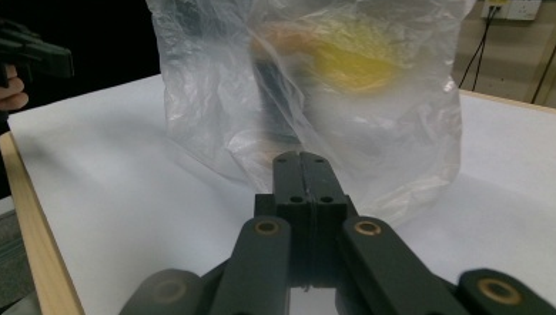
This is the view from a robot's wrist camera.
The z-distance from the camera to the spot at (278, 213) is 8.3 centimetres.
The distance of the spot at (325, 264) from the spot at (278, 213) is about 1.8 centimetres.
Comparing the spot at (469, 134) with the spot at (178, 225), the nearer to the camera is the spot at (178, 225).
